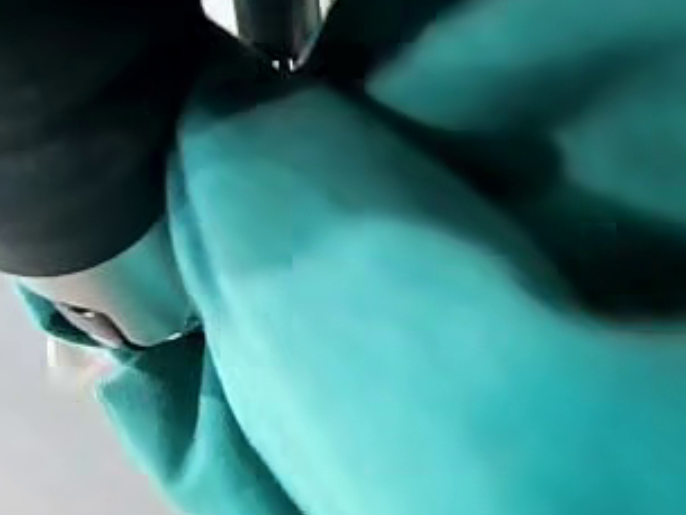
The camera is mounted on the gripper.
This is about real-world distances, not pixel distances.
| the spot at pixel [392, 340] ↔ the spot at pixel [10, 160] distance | 1.9 inches |
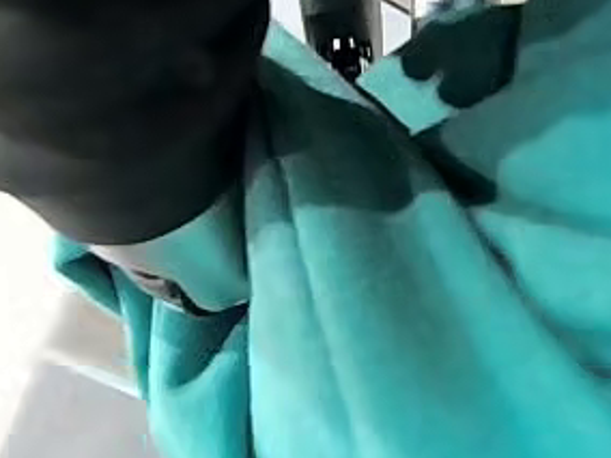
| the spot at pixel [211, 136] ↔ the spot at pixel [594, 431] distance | 2.2 inches |
